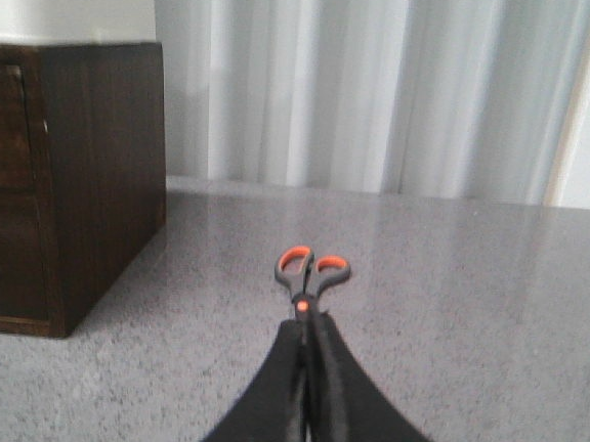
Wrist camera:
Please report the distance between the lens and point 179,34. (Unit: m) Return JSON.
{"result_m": 0.734}
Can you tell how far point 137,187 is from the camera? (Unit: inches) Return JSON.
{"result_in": 20.0}
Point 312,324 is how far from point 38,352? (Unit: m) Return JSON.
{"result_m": 0.334}
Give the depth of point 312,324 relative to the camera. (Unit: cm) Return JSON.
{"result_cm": 10.7}
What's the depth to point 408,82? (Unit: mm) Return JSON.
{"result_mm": 749}
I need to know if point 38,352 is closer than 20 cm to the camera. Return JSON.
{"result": false}
